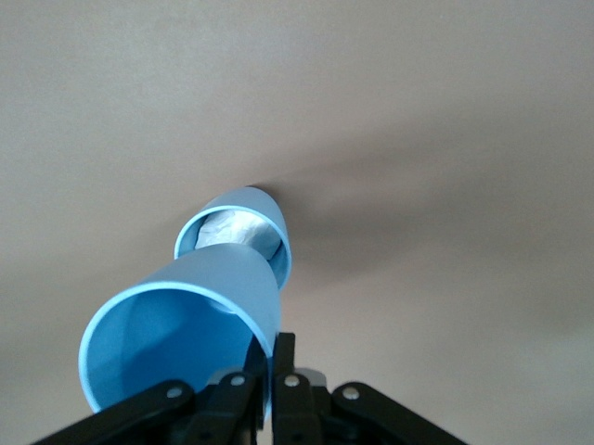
Please determine how far apart pixel (253, 161) and the standing cup at (243, 232) are. Answer in centimeters.
Answer: 8.0 centimetres
State how much farther from the camera the standing cup at (243, 232) is than pixel (241, 257). Answer in centimeters.
Answer: 9.0 centimetres
What depth does the camera see pixel (522, 101) at in centimeters?
Answer: 31.0 centimetres
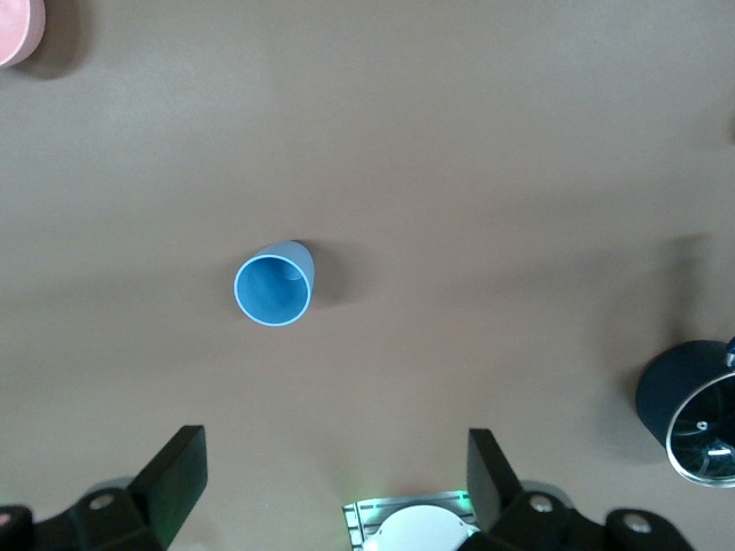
Please determine how far apart the empty cup at (273, 286) and pixel (326, 515) are. Answer in centimeters.
Answer: 39.9 centimetres
What depth does the camera see the empty cup at (273, 286) at in centimeters?
Answer: 52.4 centimetres
